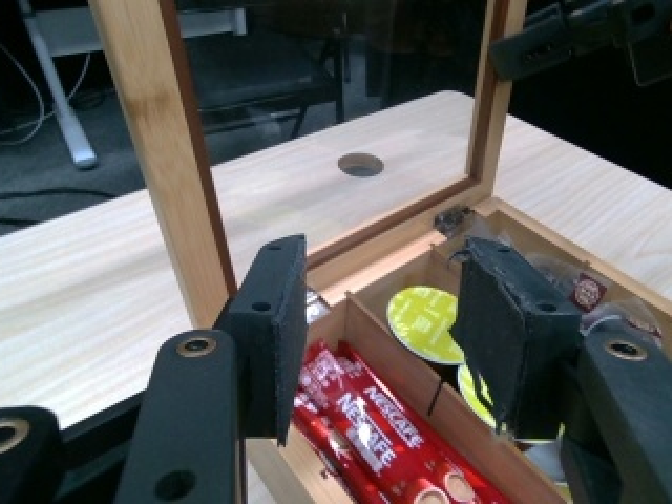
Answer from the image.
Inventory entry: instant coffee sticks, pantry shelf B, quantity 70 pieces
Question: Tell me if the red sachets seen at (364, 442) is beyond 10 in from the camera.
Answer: no

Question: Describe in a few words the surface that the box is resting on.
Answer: A pale wood-grain tabletop

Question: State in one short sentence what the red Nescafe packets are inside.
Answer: The red Nescafe packets are in a compartment of the wooden box.

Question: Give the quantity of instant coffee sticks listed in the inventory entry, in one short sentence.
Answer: The entry lists 70 pieces of instant coffee sticks.

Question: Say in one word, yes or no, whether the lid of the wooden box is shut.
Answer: No

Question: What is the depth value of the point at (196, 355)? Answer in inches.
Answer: 2.7 in

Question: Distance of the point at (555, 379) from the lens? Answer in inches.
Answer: 2.9 in

